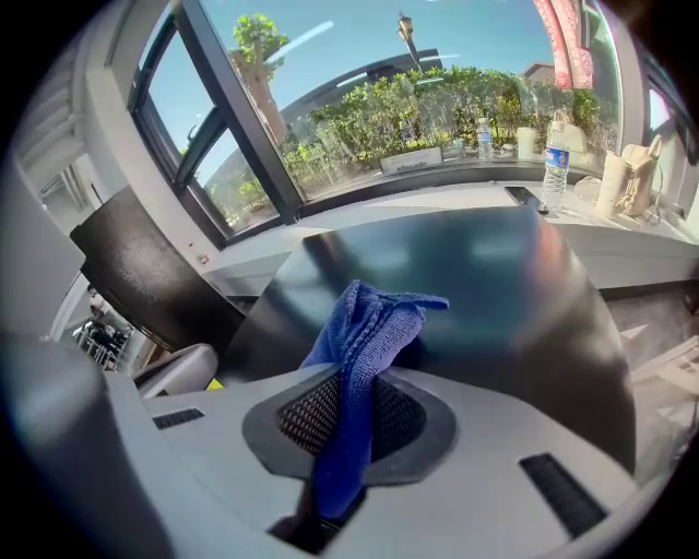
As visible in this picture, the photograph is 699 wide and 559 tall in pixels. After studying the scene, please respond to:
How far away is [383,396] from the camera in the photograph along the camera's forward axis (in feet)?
0.265

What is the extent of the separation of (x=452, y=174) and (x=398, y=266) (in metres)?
0.572

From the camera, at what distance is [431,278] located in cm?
16.0

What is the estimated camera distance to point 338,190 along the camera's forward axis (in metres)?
0.726

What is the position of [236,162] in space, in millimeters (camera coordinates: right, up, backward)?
(-677, 682, -700)

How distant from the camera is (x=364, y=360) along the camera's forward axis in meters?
0.091

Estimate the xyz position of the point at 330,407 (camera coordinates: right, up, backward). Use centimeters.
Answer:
(-1.4, -7.4, -8.2)

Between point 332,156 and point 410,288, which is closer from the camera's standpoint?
point 410,288

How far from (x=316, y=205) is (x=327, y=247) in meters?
0.572

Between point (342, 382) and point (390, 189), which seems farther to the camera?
point (390, 189)

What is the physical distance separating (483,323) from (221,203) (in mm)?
1530

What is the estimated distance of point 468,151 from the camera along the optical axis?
47.4 cm

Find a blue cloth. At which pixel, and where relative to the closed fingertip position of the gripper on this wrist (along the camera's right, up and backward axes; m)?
[366, 326], offset (0.014, 0.024, 0.005)

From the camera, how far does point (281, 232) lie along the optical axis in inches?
31.04

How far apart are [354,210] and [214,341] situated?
1.038 m

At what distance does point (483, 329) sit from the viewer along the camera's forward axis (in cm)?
10.9

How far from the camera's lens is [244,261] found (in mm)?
725

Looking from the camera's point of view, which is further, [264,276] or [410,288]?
[264,276]
